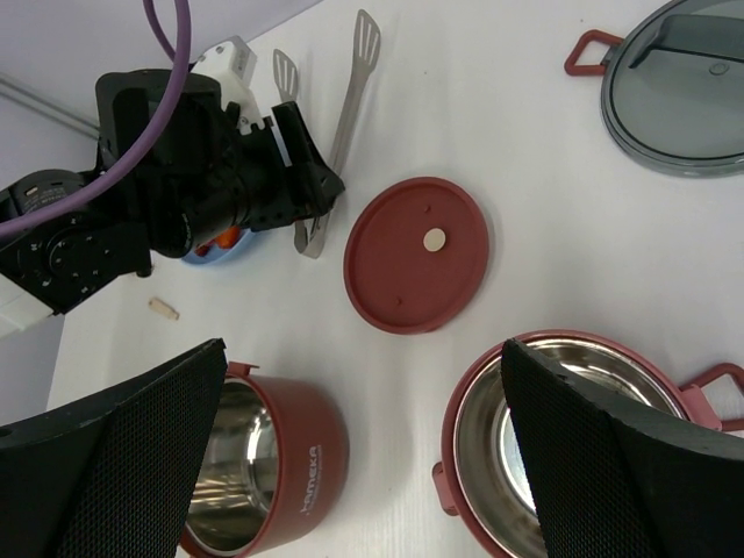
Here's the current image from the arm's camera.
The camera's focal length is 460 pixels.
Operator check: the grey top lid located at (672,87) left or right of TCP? right
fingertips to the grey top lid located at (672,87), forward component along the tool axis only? about 9.2 in
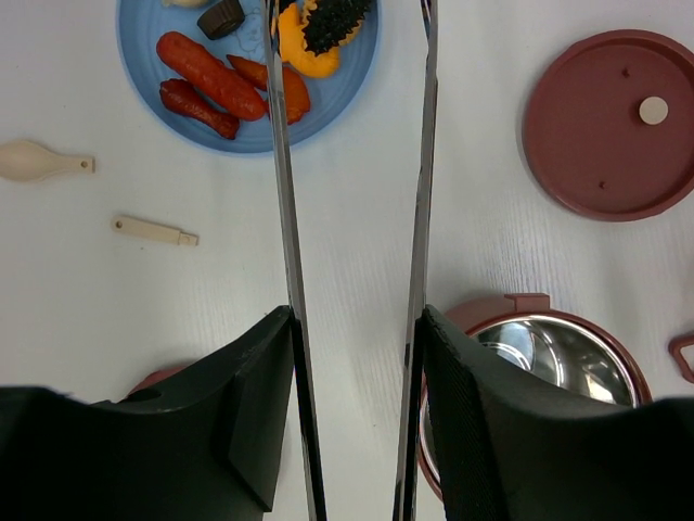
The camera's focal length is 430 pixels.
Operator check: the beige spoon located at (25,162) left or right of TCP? left
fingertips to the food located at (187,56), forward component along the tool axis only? about 9.1 in
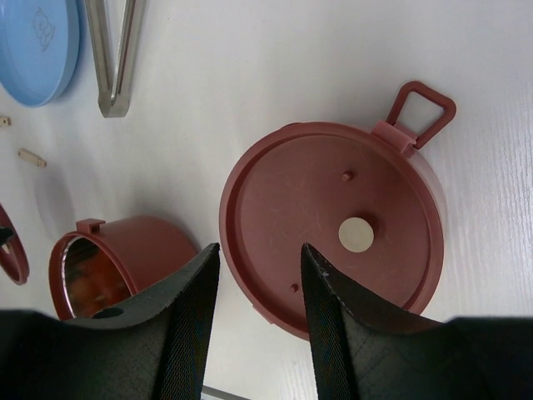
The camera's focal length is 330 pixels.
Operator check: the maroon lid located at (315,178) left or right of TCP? right
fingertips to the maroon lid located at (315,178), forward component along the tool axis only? about 2.5 in
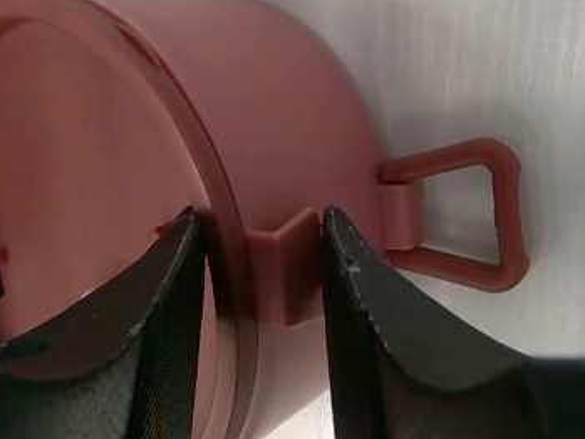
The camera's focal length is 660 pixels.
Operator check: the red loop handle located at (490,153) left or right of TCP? right
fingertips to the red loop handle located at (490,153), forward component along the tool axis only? about 0.7 in
